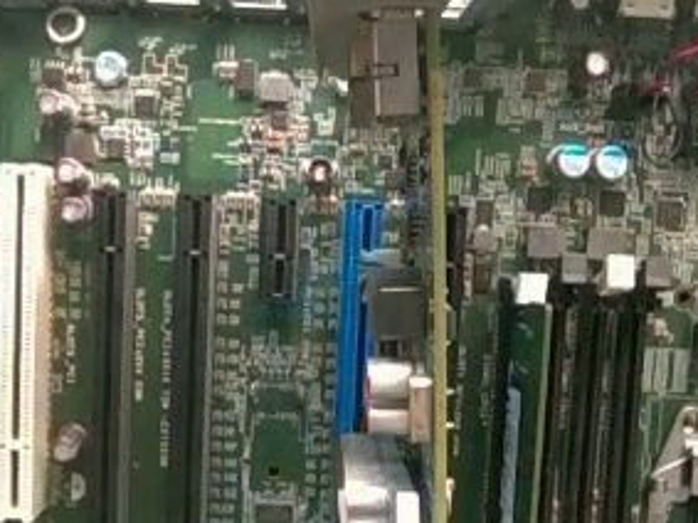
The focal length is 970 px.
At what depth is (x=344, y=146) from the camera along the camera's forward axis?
243mm

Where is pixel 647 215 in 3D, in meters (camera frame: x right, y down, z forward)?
(0.075, -0.011, 0.247)

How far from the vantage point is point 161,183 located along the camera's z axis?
0.791 feet

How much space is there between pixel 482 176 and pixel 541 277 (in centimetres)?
3.4

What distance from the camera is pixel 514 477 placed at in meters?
0.231

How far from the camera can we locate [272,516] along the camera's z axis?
24.5 cm

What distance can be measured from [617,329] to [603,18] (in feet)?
0.252

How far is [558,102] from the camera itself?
245 mm

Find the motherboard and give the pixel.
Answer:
[265, 418]

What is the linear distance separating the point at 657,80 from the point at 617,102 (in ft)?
0.068

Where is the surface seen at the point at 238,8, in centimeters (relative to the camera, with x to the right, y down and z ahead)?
(-2.7, -6.0, 23.5)

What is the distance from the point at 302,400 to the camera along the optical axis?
245 millimetres

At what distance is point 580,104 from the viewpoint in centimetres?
24.5

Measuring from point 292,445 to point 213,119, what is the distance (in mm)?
84

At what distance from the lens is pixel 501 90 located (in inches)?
9.62
